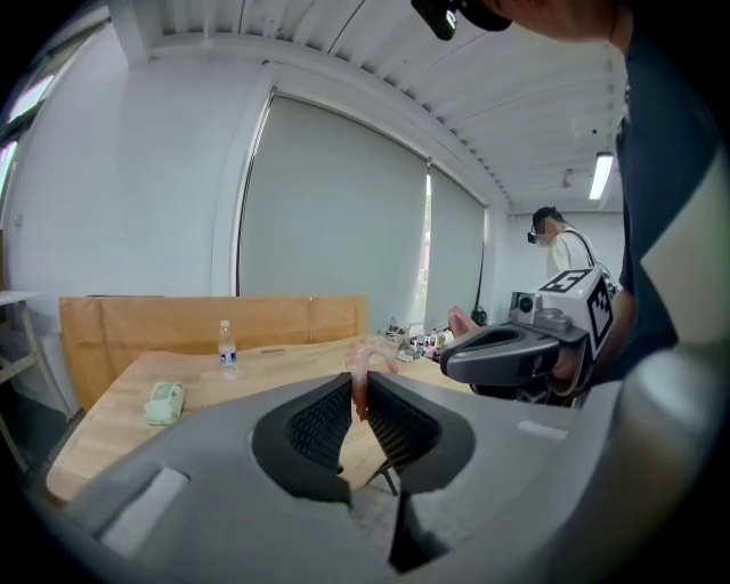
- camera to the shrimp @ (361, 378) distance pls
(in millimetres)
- roughly 102 millimetres
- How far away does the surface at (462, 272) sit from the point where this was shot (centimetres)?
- roughly 255 centimetres
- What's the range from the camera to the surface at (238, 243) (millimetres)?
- roughly 946 millimetres
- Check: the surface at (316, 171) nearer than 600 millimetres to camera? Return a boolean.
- false
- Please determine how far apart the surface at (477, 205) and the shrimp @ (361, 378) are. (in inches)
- roughly 148 inches
